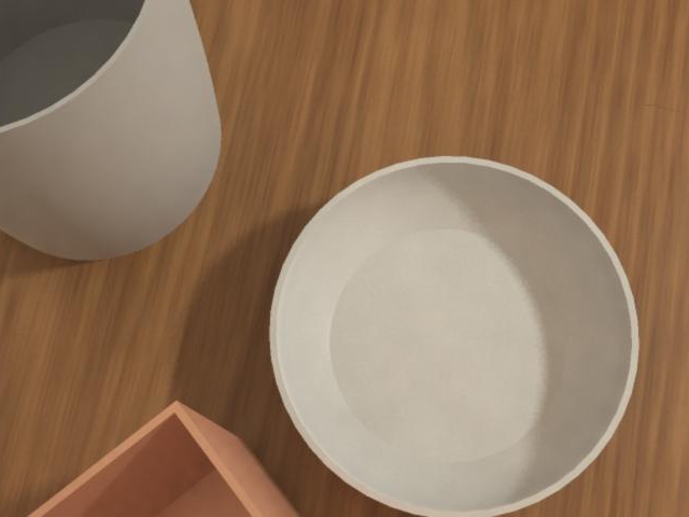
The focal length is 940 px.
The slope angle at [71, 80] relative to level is 0 deg.
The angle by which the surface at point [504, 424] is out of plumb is 90 deg.
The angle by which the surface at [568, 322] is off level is 31 deg.
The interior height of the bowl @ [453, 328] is 20 mm.
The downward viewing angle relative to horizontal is 75 deg.
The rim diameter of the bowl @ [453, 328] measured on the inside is 91 mm.
